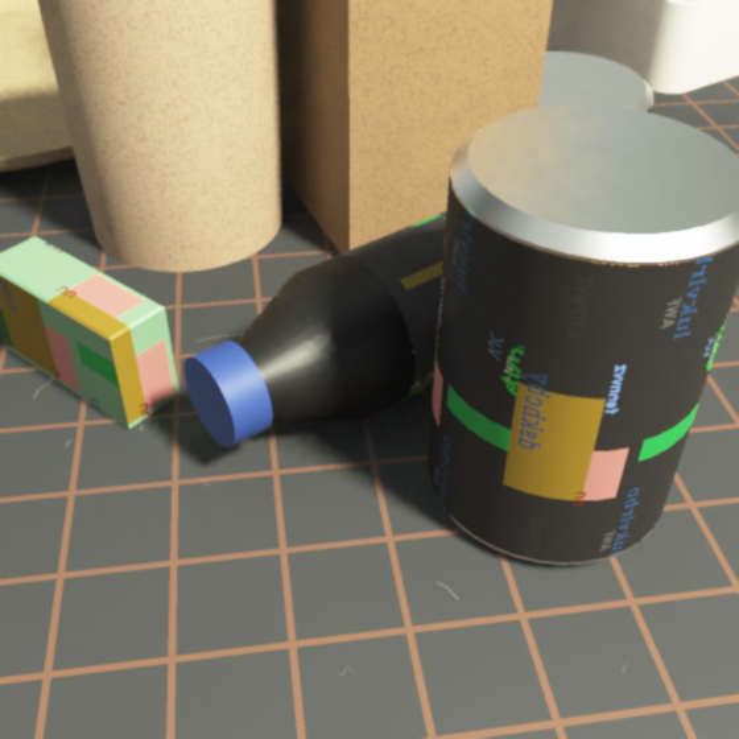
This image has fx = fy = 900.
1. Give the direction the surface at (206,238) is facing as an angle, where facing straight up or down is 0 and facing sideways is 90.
88°.
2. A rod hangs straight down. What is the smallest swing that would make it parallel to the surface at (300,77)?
0°.
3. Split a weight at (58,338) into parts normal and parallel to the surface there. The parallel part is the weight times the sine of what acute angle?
90°.
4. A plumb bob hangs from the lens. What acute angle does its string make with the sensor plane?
40°.
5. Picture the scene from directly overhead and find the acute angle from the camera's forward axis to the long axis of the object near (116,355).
52°.
